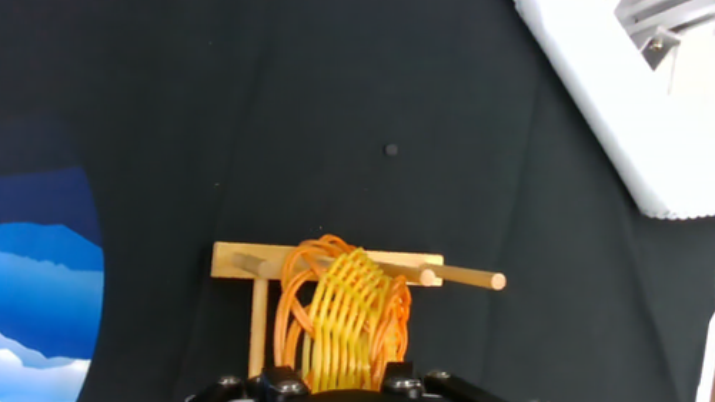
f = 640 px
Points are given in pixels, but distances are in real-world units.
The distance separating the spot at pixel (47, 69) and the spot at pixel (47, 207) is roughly 82 millimetres.
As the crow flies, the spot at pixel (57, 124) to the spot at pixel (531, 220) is 334 millimetres.
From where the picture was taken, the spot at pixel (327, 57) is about 441 millimetres away.
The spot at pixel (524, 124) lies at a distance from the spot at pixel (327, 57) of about 161 millimetres.
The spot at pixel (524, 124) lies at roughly 493 millimetres from the camera.
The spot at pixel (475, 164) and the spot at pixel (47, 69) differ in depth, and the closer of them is the spot at pixel (47, 69).
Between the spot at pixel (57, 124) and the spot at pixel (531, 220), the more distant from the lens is the spot at pixel (531, 220).
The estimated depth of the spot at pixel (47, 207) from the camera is 375 millimetres.
